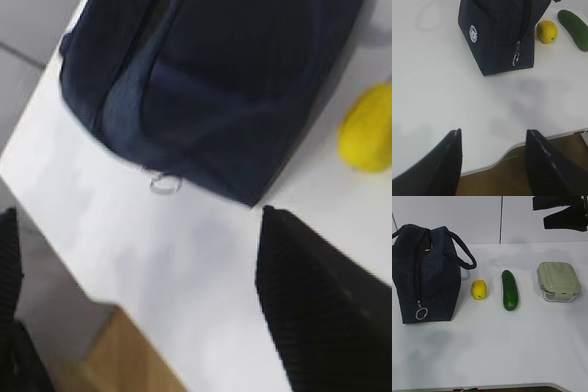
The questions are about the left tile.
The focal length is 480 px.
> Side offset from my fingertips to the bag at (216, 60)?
right by 62 mm
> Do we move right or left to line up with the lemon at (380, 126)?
right
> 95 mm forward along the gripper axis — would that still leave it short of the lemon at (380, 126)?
yep
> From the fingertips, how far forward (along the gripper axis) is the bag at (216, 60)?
232 mm
